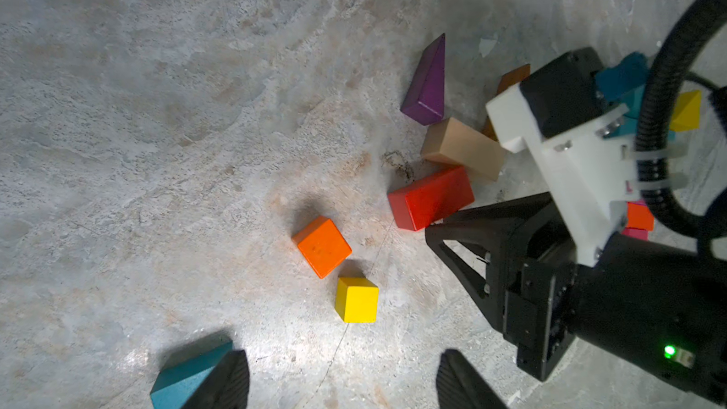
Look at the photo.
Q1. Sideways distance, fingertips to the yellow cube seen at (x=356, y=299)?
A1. 0.012 metres to the right

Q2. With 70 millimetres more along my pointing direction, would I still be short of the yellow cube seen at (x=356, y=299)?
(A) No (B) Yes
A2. B

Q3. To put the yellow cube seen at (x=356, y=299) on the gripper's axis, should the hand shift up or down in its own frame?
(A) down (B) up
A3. A

